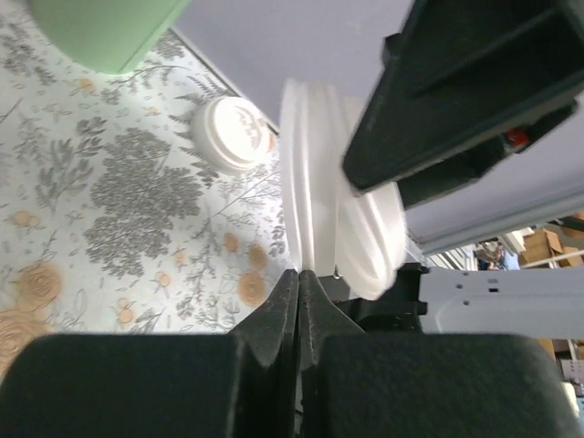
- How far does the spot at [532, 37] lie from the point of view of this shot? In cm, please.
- 12.0 centimetres
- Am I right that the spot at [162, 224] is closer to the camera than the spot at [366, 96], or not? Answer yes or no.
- yes
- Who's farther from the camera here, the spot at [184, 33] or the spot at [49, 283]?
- the spot at [184, 33]
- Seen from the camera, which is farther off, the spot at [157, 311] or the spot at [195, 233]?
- the spot at [195, 233]
